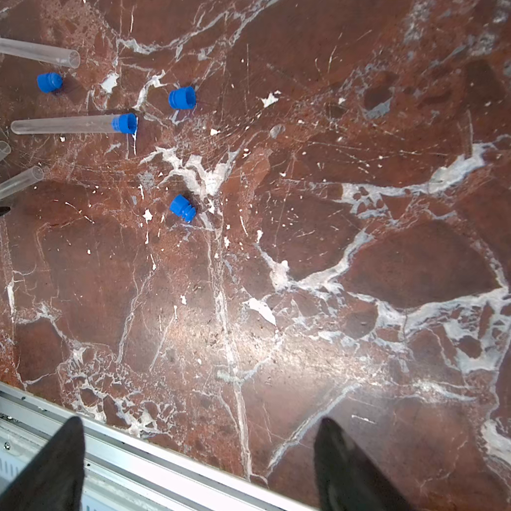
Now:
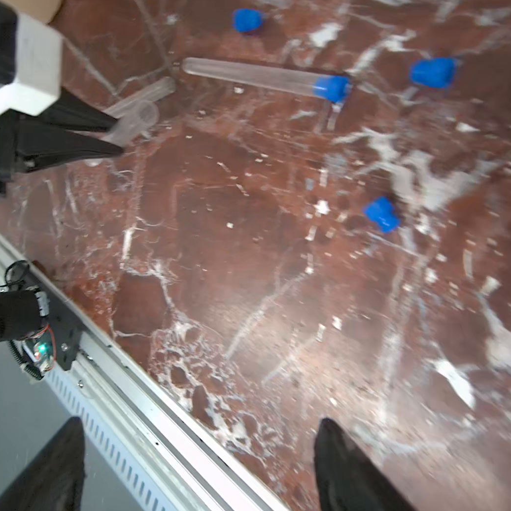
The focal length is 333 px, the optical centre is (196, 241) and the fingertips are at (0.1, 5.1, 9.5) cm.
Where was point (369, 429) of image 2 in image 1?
[226, 370]
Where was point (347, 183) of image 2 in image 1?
[158, 191]
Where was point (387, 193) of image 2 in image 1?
[183, 192]
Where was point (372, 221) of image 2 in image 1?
[179, 215]
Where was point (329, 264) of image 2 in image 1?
[165, 257]
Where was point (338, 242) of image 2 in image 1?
[166, 238]
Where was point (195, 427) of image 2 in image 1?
[114, 434]
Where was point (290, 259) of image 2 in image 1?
[139, 263]
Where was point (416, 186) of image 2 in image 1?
[199, 180]
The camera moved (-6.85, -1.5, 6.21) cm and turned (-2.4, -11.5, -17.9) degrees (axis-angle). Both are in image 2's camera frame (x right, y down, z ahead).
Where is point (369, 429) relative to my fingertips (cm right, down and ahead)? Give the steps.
Same point in image 1: (226, 370)
Lens distortion: small
Corrected for the turn = (226, 370) rotated by (2.4, 11.5, 17.9) degrees = (253, 371)
Parallax in x = 253 - 369 = -116 px
Pixels from centre = 253 - 196 = 57 px
Depth = (focal length × move right - pixels from centre × move ahead) / parallax = (333 × (-6.85) - 57 × 6.21) / (-116) = (-2281.05 - 353.97) / (-116) = -2635.02 / (-116) = 22.7 cm
Right of the camera ≈ 11.8 cm
Down from the camera ≈ 11.9 cm
Offset = (right, down, depth) - fingertips = (11.8, 11.9, 22.7) - (0.1, 5.1, 9.5) = (11.7, 6.8, 13.2) cm
Would closing now pinch that exact spot? no
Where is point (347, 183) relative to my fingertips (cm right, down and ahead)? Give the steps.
Same point in image 1: (158, 191)
Lens distortion: small
Corrected for the turn = (158, 191) rotated by (2.4, 11.5, 17.9) degrees = (244, 178)
Parallax in x = 244 - 347 = -103 px
Pixels from centre = 244 - 196 = 48 px
Depth = (focal length × move right - pixels from centre × move ahead) / parallax = (333 × (-6.85) - 48 × 6.21) / (-103) = (-2281.05 - 298.08) / (-103) = -2579.13 / (-103) = 25.0 cm
Right of the camera ≈ 11.3 cm
Down from the camera ≈ -4.1 cm
Offset = (right, down, depth) - fingertips = (11.3, -4.1, 25.0) - (0.1, 5.1, 9.5) = (11.2, -9.2, 15.5) cm
Would closing now pinch that exact spot? no
